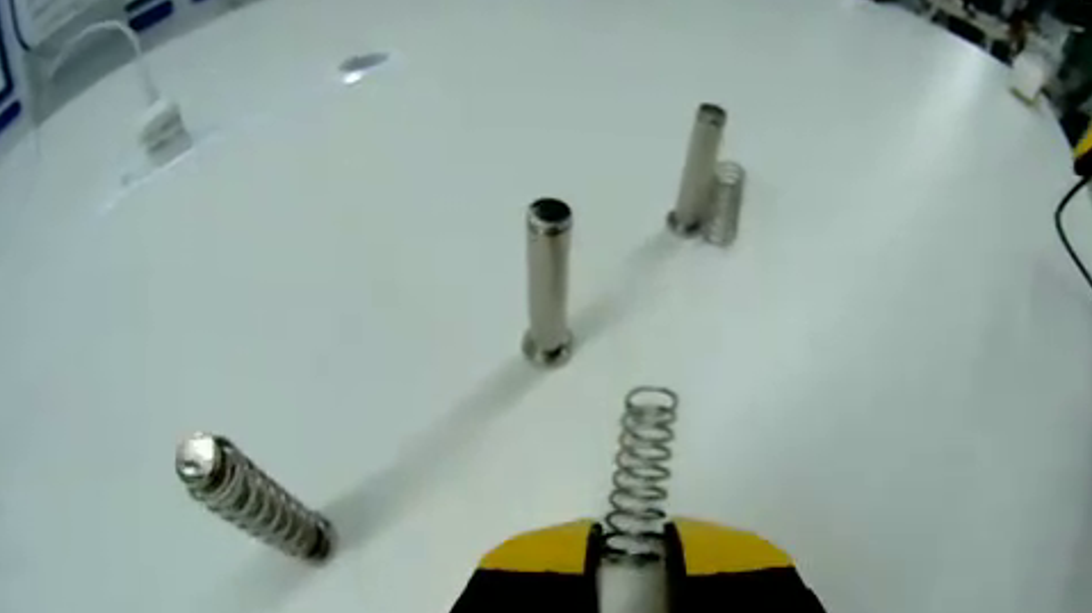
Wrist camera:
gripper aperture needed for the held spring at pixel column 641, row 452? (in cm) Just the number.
1.6
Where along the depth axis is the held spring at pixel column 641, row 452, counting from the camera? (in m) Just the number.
0.138
